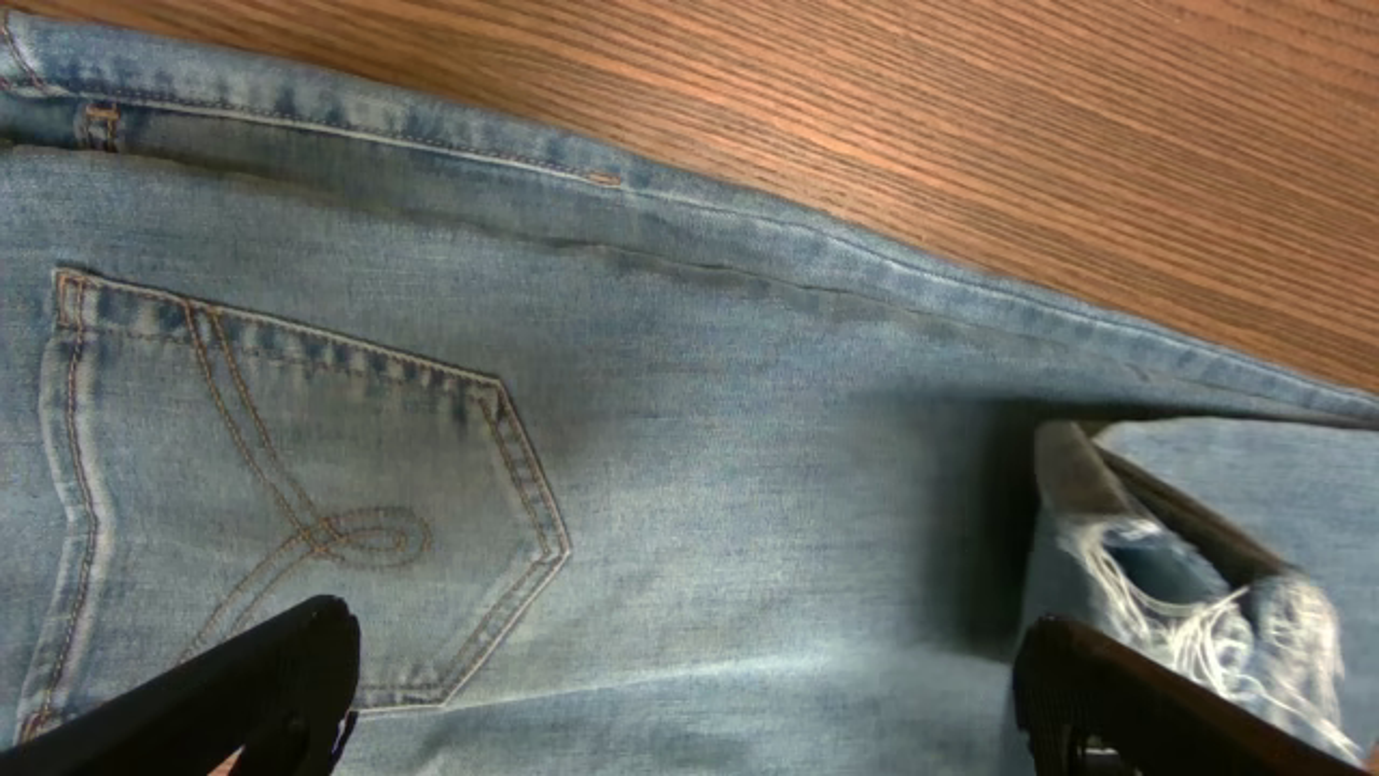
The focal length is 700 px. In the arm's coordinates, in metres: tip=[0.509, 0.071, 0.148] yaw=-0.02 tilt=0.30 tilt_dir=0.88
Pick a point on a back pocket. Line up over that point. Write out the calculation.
Back pocket: pixel (302, 496)
Where the gripper would land: (607, 388)
Offset right in the image ≈ -0.102 m
Offset up in the image ≈ -0.034 m
Image right, in the arm's axes = (cos(yaw), sin(yaw)) = (cos(-0.02), sin(-0.02)) = (1.000, -0.020)
Image up, in the arm's axes = (-sin(yaw), cos(yaw)) = (0.020, 1.000)
Move = offset right × image right + offset up × image up = -0.102 × (1.000, -0.020) + (-0.034) × (0.020, 1.000) = (-0.103, -0.032) m
Target = tip + move = (0.509, 0.071) + (-0.103, -0.032) = (0.406, 0.039) m
Length of the move = √((-0.103)² + (-0.032)²) = 0.108 m
Lined up before moving (within 0.02 m)? 0.108 ≥ 0.02, so no
